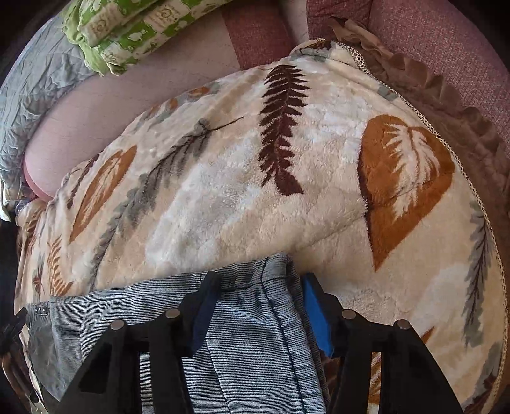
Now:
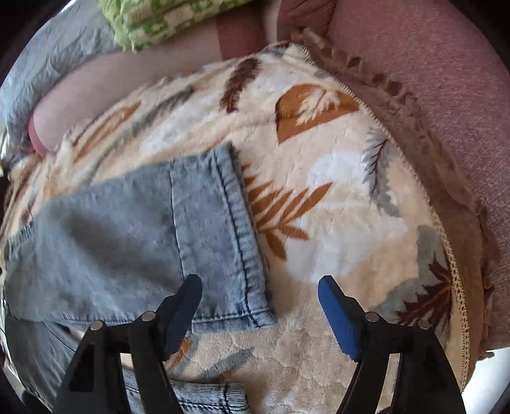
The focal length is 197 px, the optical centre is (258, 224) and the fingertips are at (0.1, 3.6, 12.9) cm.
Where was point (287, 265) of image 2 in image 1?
out of view
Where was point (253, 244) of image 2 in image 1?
out of view
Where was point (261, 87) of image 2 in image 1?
[320, 126]
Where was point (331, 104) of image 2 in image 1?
[432, 167]
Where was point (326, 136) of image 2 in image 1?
[433, 240]
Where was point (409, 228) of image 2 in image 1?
[483, 353]
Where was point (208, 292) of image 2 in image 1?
out of view
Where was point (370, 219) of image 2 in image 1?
[455, 360]
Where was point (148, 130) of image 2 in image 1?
[151, 217]
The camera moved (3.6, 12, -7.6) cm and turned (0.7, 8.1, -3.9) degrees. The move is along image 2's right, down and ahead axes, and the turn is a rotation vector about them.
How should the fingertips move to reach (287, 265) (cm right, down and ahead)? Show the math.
Same point in image 1: out of view, so can't triangulate
Depth by eye ≈ 14.6 cm
Right of the camera = (x - centre x) · depth / focal length = (287 - 258) · 14.6 / 197 = 2.1 cm
Down from the camera = (y - centre y) · depth / focal length = (265 - 224) · 14.6 / 197 = 3.0 cm
From the fingertips = (right, down, depth) - fingertips = (2.1, 3.0, 14.6) - (0.1, 3.6, 12.9) = (2.0, -0.6, 1.7) cm
If I closed now, would that point be between the fingertips? no
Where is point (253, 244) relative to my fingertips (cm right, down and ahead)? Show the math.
Same point in image 1: out of view, so can't triangulate
Depth by eye ≈ 14.8 cm
Right of the camera = (x - centre x) · depth / focal length = (253 - 258) · 14.8 / 197 = -0.4 cm
Down from the camera = (y - centre y) · depth / focal length = (244 - 224) · 14.8 / 197 = 1.5 cm
From the fingertips = (right, down, depth) - fingertips = (-0.4, 1.5, 14.8) - (0.1, 3.6, 12.9) = (-0.5, -2.1, 1.9) cm
If I closed now, would that point be between the fingertips? no
